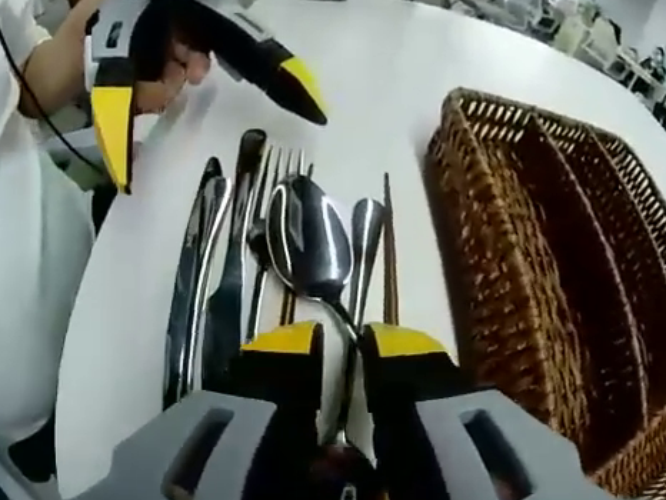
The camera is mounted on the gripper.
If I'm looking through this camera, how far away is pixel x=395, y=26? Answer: The depth is 14.3 inches.
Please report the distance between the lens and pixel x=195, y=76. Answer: Around 6.6 inches.
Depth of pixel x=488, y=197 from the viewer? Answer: The camera is 5.4 inches from pixel x=488, y=197.
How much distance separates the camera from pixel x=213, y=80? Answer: About 9.4 inches from the camera.
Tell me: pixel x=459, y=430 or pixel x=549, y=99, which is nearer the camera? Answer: I'd say pixel x=459, y=430.
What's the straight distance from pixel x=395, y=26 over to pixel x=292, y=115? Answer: About 11.8 inches.
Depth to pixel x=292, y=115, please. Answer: Around 8.7 inches.
